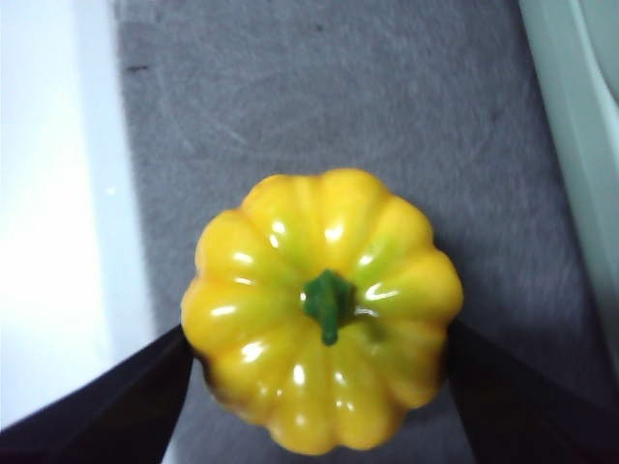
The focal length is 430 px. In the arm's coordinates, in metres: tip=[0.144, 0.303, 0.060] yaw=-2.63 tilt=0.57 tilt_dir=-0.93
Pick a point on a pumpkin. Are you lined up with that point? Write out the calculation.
Pumpkin: pixel (321, 307)
Where the gripper would land: (320, 335)
Gap right in the image ≈ 0.002 m
Gap up in the image ≈ 0.008 m
Image right, in the arm's axes = (cos(yaw), sin(yaw)) = (cos(-2.63), sin(-2.63)) = (-0.872, -0.490)
Image up, in the arm's axes = (-sin(yaw), cos(yaw)) = (0.490, -0.872)
Move = gap right × image right + gap up × image up = 0.002 × (-0.872, -0.490) + 0.008 × (0.490, -0.872) = (0.002, -0.008) m
Goal = tip + move = (0.144, 0.303) + (0.002, -0.008) = (0.146, 0.295) m
Distance to move = √(0.002² + (-0.008)²) = 0.008 m
Lined up (within 0.02 m)? 0.008 < 0.02, so yes
